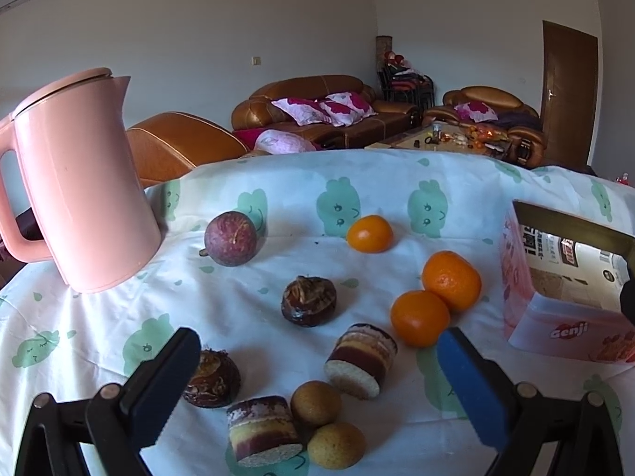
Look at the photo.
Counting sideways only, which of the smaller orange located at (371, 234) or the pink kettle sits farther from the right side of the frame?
the pink kettle
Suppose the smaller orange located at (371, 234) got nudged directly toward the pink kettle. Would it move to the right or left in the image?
left
